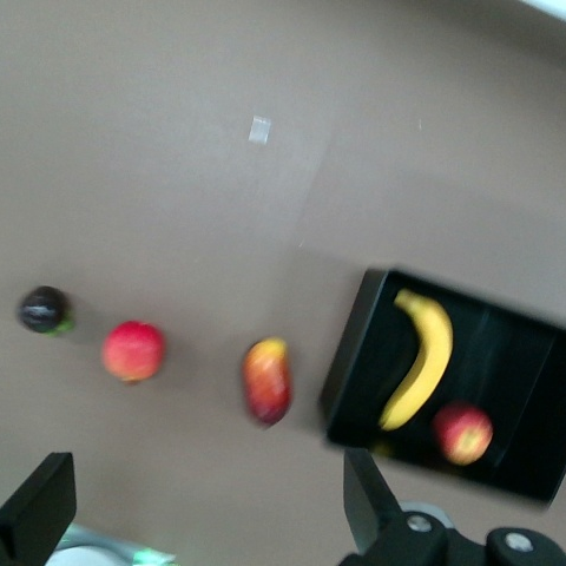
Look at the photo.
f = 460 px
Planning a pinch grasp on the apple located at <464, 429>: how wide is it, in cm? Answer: Approx. 7.6 cm.
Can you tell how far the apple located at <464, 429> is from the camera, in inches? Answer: Approx. 24.1 in.
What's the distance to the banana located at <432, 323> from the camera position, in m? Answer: Approx. 0.609 m.
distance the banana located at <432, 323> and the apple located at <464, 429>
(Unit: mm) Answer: Approx. 150 mm.
